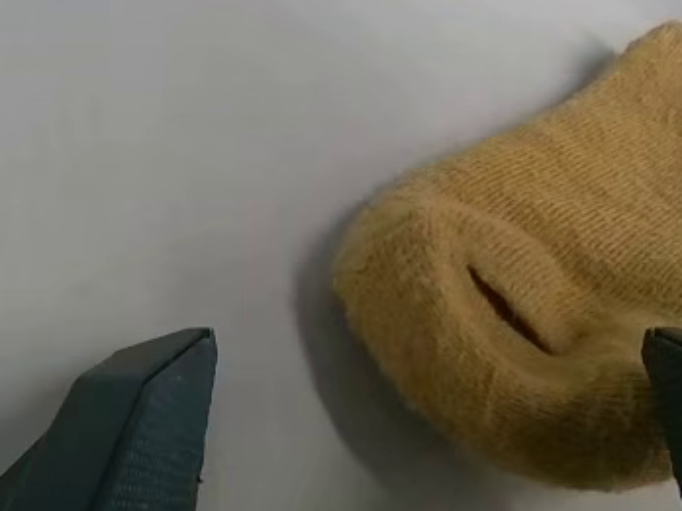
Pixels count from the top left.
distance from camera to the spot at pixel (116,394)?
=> Around 79 mm
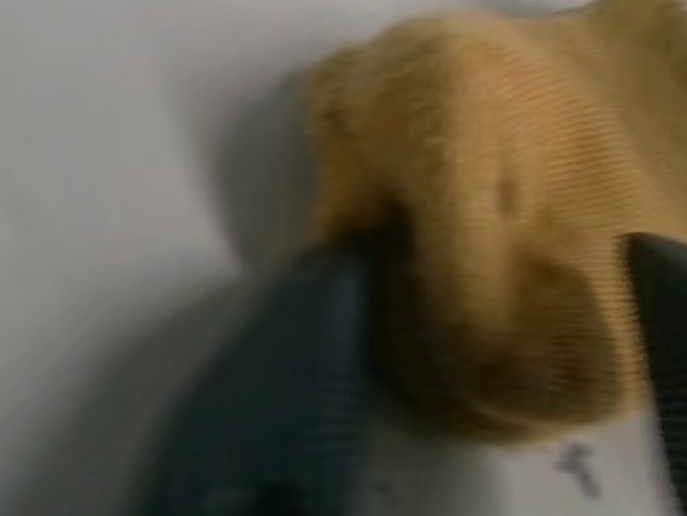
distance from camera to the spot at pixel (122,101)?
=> Around 111 mm
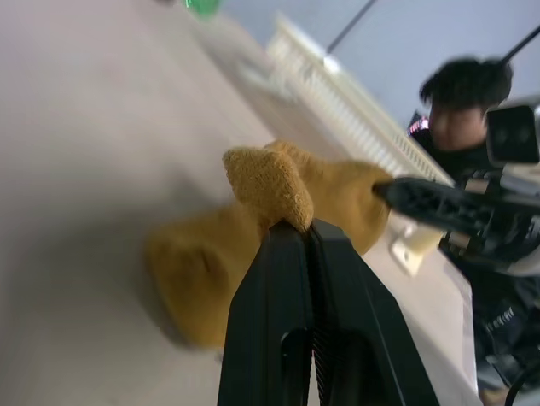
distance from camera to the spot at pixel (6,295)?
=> Around 117 mm
